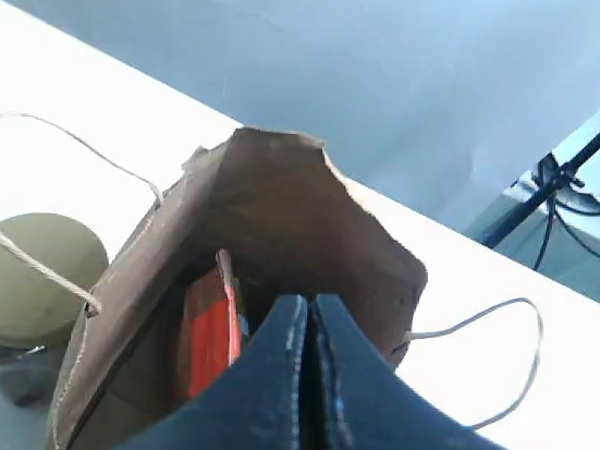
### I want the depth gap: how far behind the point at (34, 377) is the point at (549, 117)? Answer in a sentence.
The gap is 16.8 inches.

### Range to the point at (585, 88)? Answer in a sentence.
The point at (585, 88) sits about 31.4 inches away.

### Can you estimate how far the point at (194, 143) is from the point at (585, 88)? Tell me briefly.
roughly 22.8 inches

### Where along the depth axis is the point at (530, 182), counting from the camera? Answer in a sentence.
I'd say 38.3 inches.

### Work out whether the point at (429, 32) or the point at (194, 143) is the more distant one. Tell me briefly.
The point at (429, 32), I'd say.

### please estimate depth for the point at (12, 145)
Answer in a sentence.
I'd estimate 23.3 inches.

